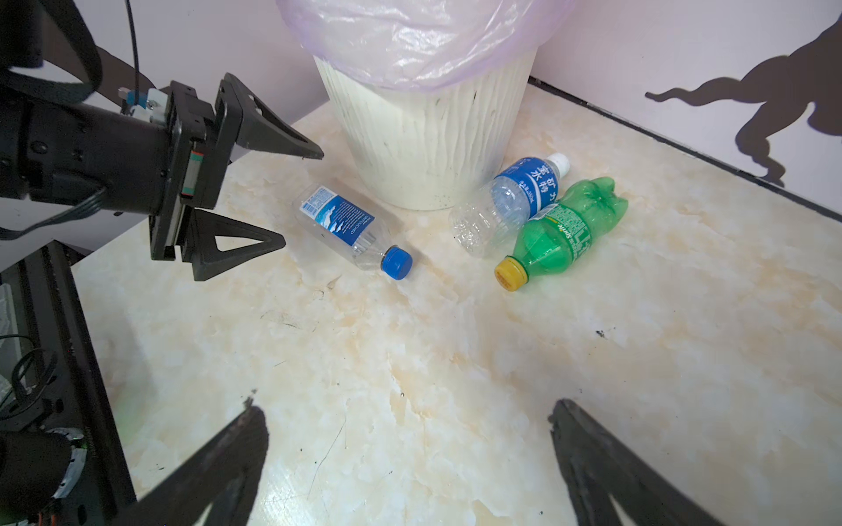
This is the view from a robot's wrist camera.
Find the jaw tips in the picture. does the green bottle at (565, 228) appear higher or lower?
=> higher
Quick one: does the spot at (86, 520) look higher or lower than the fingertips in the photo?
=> lower
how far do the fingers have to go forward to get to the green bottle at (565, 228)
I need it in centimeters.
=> roughly 20.6 centimeters
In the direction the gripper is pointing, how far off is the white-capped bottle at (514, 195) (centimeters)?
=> roughly 24.5 centimeters
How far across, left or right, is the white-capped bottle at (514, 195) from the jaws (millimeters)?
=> right by 118 millimeters
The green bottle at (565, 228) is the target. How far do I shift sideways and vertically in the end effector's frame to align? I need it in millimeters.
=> right by 158 millimeters, then down by 26 millimeters
